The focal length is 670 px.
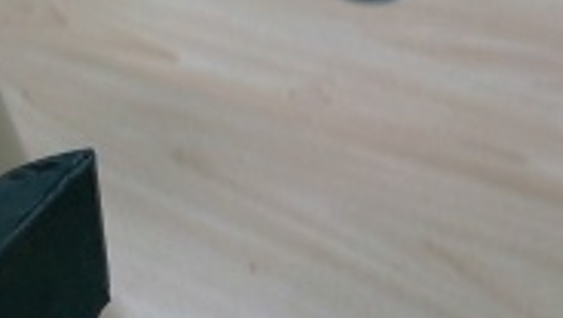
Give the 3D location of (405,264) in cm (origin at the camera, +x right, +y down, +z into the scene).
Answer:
(4.8, 4.0, 25.3)

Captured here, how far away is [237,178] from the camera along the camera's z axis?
0.286m

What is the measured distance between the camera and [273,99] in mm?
315

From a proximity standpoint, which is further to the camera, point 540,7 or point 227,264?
point 540,7

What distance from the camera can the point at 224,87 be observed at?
0.323 metres

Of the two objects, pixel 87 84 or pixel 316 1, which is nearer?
pixel 87 84

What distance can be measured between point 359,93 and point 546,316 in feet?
0.431

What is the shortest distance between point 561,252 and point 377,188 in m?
0.077

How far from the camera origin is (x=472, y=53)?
12.73 inches

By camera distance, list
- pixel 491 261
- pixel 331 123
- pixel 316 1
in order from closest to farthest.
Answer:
pixel 491 261 → pixel 331 123 → pixel 316 1

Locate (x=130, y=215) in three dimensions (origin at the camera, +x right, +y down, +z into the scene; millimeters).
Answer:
(-61, 23, 279)

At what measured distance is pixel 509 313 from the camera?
235 mm

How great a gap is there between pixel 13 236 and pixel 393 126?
0.239 meters

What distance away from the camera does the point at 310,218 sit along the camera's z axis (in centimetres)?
27.0

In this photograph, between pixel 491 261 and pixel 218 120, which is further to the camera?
pixel 218 120

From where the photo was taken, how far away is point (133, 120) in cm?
31.3

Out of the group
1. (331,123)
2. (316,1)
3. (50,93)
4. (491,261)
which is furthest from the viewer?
(316,1)

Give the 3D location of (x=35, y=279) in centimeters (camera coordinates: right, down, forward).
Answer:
(-2.7, 1.3, 7.7)

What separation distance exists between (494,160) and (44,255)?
233 millimetres

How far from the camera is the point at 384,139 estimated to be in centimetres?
29.4

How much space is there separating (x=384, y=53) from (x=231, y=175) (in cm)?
10.2

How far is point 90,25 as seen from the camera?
14.19 inches

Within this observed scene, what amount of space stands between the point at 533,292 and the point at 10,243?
211 millimetres
